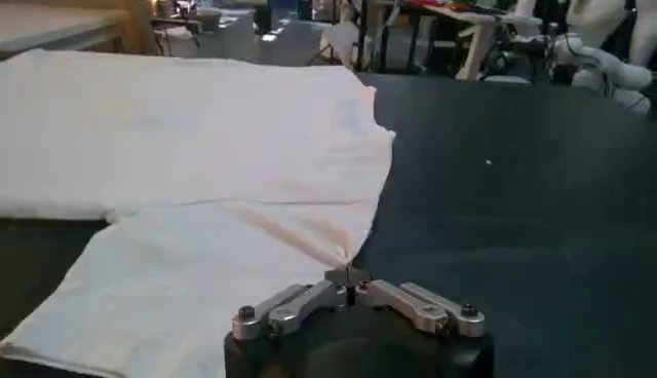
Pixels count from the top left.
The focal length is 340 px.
Point 296,257 and the shirt seen at 206,134: which is further from the camera? -> shirt seen at 206,134
how far away is point 606,315 from the camera in this shot
(Unit: millimetres) -> 214
What distance separates point 77,228 from the camera? (Unit: millimetres) -> 256
Camera-to-point 78,247 range? (Unit: millimetres) -> 239
I'd like the distance from the camera to point 384,184. (Unit: millimetres) -> 327
Estimate depth: point 115,115. (Unit: millimetres) -> 421
Please report the distance between the lens and point 355,163. (Unit: millimetres) -> 355
